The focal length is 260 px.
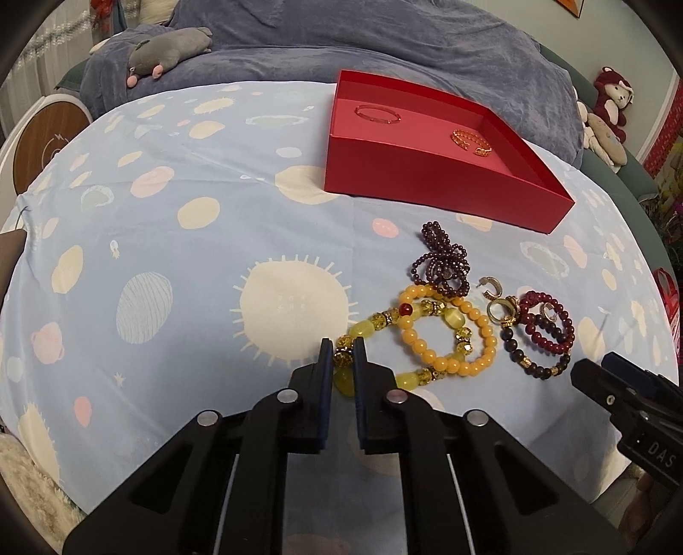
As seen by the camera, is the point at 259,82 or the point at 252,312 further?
the point at 259,82

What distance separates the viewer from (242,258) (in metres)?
0.153

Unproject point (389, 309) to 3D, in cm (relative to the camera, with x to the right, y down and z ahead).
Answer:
(2.7, 1.8, 14.5)

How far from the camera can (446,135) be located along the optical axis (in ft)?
0.993

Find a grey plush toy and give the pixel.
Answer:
[170,51]

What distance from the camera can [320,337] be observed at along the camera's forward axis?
13.4cm

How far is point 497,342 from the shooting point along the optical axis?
0.472 ft

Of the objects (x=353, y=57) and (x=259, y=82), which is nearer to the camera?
(x=259, y=82)

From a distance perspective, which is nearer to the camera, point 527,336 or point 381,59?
point 527,336

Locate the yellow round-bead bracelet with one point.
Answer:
(461, 337)

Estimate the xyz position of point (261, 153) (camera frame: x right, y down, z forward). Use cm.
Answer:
(-7.6, -11.6, 21.8)

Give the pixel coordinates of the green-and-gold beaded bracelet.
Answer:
(376,326)

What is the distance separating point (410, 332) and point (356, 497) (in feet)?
0.295

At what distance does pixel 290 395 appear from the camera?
7.5 centimetres

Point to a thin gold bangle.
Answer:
[378, 115]

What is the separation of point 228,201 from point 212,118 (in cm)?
18.3

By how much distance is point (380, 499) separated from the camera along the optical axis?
0.295 ft

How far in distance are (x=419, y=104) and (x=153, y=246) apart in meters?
0.386

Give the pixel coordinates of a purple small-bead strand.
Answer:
(442, 263)

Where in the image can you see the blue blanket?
(384, 38)

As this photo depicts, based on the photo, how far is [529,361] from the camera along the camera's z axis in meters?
0.133

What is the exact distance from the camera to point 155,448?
3.34 inches

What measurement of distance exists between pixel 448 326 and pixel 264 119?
292 mm
